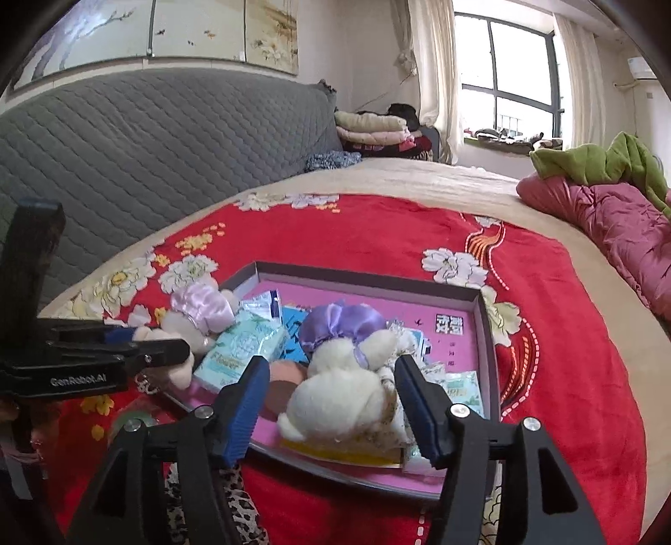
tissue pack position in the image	(x=239, y=350)
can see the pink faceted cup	0
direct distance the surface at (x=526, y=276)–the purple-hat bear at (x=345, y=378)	355 mm
